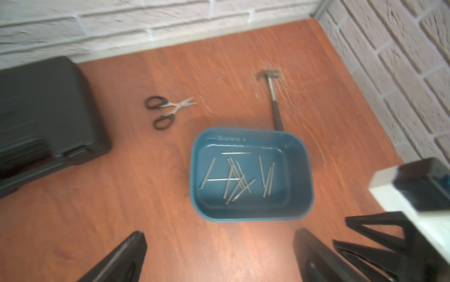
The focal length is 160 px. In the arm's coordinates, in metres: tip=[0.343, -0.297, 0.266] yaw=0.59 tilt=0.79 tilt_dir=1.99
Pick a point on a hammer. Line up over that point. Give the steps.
Hammer: at (269, 73)
Going straight down, the gripper lands at: (202, 206)
Gap right in the picture ≈ 0.173 m
Gap up in the picture ≈ 0.322 m
Picture right, in the arm's axes = (cos(yaw), sin(yaw)) = (cos(0.59), sin(0.59)) = (0.831, 0.556)
Picture up, in the arm's axes = (-sin(yaw), cos(yaw)) = (-0.556, 0.831)
Move = gap right × picture right + gap up × picture up = 0.173 × (0.831, 0.556) + 0.322 × (-0.556, 0.831) = (-0.035, 0.364) m
Goal = tip + move = (0.343, -0.297) + (-0.035, 0.364) = (0.308, 0.067) m
Length of the move = √((-0.035)² + 0.364²) = 0.366 m
Lined up before moving (within 0.02 m)? 0.366 ≥ 0.02, so no
